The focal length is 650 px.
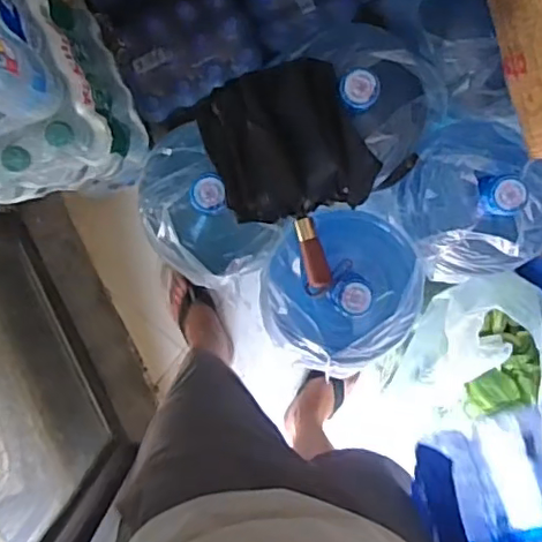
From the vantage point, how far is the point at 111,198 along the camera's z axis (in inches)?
52.86

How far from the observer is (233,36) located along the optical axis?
1.144 metres

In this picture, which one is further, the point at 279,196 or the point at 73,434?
the point at 73,434

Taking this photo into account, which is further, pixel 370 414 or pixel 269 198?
pixel 370 414

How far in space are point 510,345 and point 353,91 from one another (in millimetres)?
580

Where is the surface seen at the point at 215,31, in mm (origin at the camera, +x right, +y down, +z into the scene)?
(-102, -431, 1145)

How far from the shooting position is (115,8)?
1170 mm

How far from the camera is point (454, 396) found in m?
1.224

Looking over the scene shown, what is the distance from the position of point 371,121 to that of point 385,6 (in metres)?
0.294

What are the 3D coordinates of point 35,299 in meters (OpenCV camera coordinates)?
(-0.478, 0.055, 1.285)

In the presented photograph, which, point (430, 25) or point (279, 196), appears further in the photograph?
point (430, 25)

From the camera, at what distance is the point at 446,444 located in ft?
2.415

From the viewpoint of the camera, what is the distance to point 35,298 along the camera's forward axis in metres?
1.285

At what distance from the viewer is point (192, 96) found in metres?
1.178

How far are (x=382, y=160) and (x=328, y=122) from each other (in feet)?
0.445

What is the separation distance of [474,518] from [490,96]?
64.8cm

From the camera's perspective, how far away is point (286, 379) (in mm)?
1408

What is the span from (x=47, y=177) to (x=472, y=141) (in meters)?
0.623

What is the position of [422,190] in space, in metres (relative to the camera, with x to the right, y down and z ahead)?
(0.237, -0.128, 1.026)

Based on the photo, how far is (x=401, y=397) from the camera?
127.1 centimetres

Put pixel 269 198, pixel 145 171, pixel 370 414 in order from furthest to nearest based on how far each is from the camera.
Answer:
pixel 370 414 → pixel 145 171 → pixel 269 198

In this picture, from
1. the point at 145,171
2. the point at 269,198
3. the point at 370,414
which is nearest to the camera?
the point at 269,198

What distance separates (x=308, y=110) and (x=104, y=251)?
0.658 m
